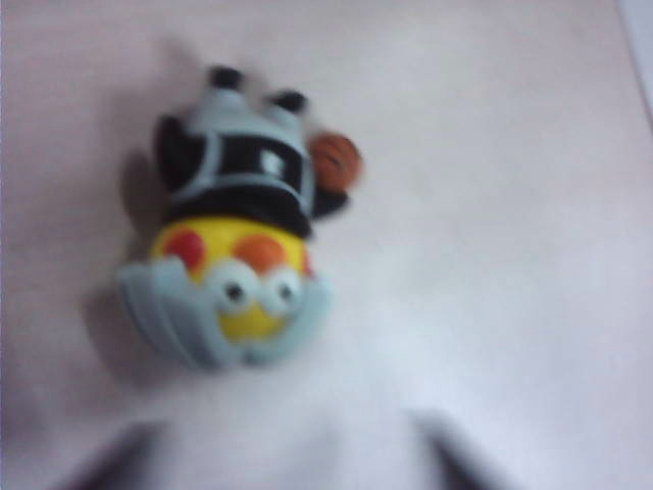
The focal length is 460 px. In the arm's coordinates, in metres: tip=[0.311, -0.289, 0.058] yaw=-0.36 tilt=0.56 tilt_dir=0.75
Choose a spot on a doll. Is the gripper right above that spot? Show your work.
Doll: at (240, 256)
Going straight down, the gripper lands at: (271, 389)
Offset right in the picture ≈ -0.011 m
Offset up in the picture ≈ 0.035 m
Picture right, in the arm's axes = (cos(yaw), sin(yaw)) = (cos(-0.36), sin(-0.36)) = (0.936, -0.352)
Picture up, in the arm's axes = (-sin(yaw), cos(yaw)) = (0.352, 0.936)
Move = offset right · picture right + offset up · picture up = -0.011 · (0.936, -0.352) + 0.035 · (0.352, 0.936) = (0.002, 0.037) m
Target = tip + move = (0.311, -0.289) + (0.002, 0.037) = (0.313, -0.252) m
Length of the move = √(0.002² + 0.037²) = 0.037 m
Lined up (within 0.02 m)? 0.037 ≥ 0.02, so no
